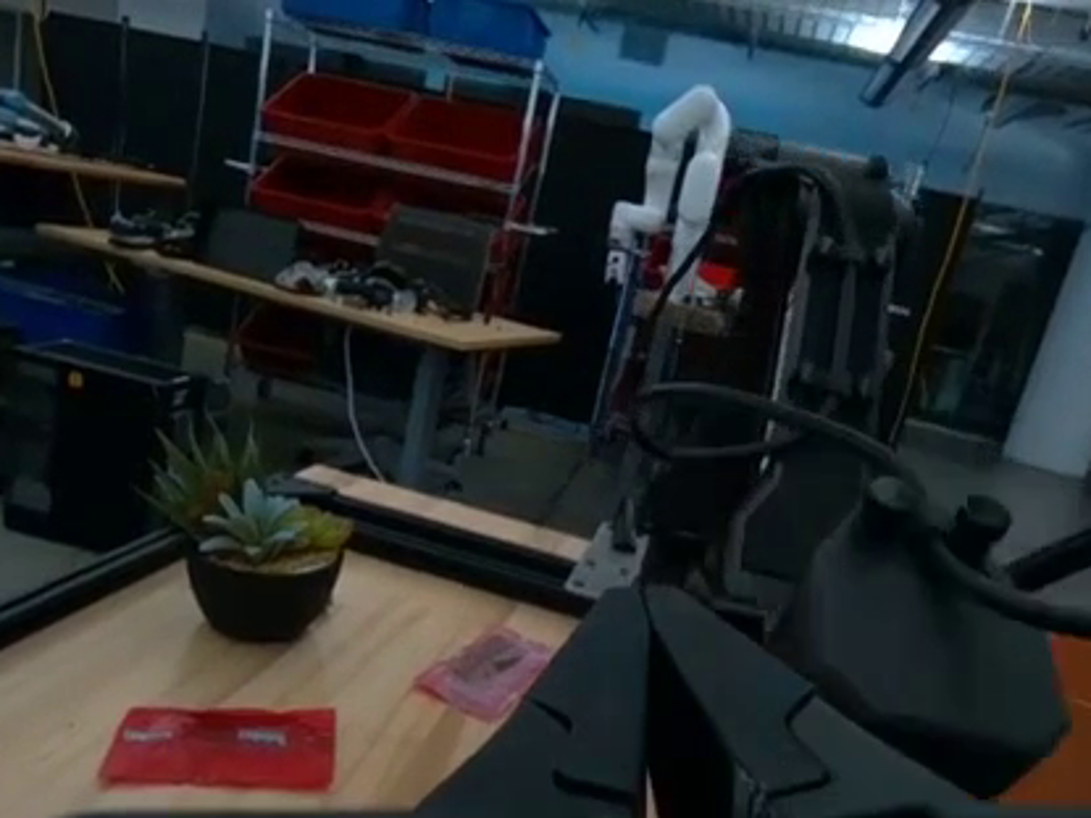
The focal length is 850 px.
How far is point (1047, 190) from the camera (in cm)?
418.1
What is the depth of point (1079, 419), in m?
4.26
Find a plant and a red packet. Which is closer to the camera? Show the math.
Plant: at (269, 535), depth ~ 52.2 cm
Red packet: at (182, 748), depth ~ 44.2 cm
Compare the depths: 44.2 < 52.2
Closer: red packet
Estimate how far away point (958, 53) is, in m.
4.00
